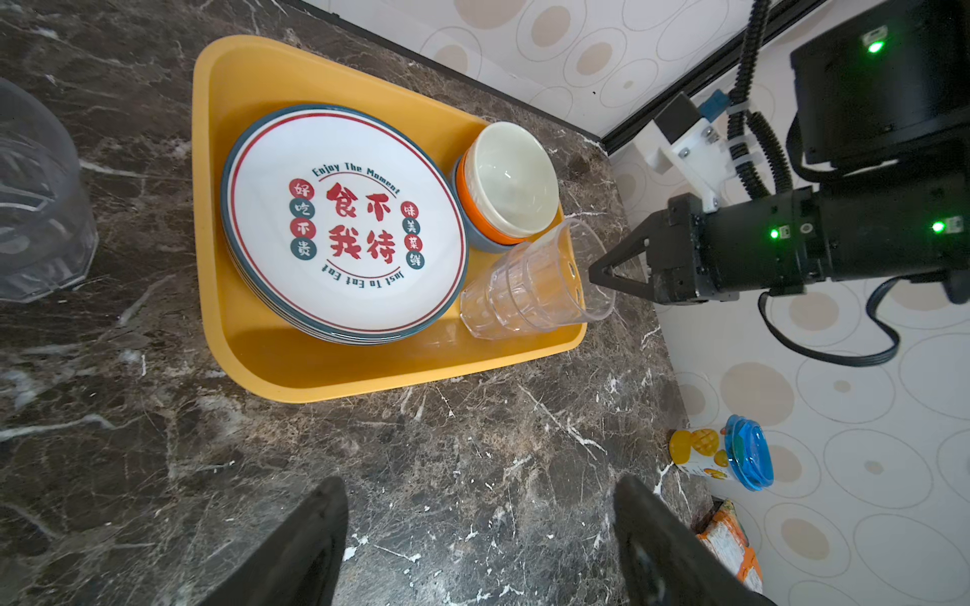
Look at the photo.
If this photo were rotated 180 degrees, would the yellow bin at (257,77) end up left of centre? -> no
Suppose the picture is rotated 180 degrees. Which side of the gripper would the cup then be on, right or left? -> left
From the camera's view, which way should the gripper move to get away from the cup: left or right? -> left
